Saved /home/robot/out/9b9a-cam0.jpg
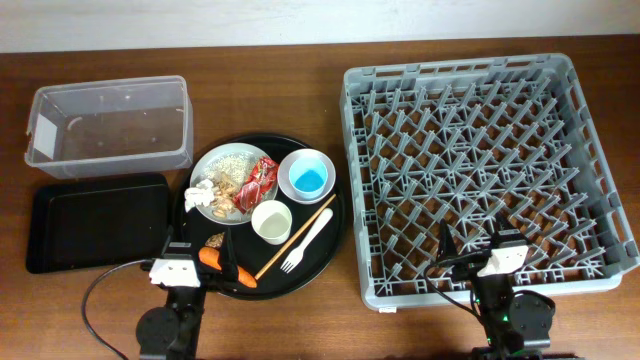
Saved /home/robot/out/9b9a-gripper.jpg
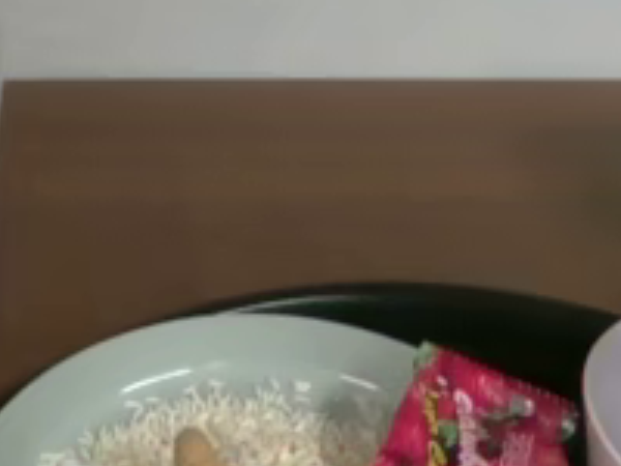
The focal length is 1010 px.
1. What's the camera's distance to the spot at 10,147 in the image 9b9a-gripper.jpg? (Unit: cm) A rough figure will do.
The depth of the spot at 10,147 in the image 9b9a-gripper.jpg is 53 centimetres.
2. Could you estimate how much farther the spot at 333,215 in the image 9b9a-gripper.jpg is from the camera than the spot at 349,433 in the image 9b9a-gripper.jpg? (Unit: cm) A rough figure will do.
Along the optical axis, the spot at 333,215 in the image 9b9a-gripper.jpg lies beyond the spot at 349,433 in the image 9b9a-gripper.jpg by 16 centimetres.
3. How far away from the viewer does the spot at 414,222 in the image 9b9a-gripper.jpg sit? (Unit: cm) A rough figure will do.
The distance from the camera to the spot at 414,222 in the image 9b9a-gripper.jpg is 49 centimetres.
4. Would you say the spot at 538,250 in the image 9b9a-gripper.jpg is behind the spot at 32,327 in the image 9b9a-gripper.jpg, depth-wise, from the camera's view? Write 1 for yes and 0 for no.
1
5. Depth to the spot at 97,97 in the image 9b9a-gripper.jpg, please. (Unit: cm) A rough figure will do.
Measured from the camera, the spot at 97,97 in the image 9b9a-gripper.jpg is 59 centimetres away.
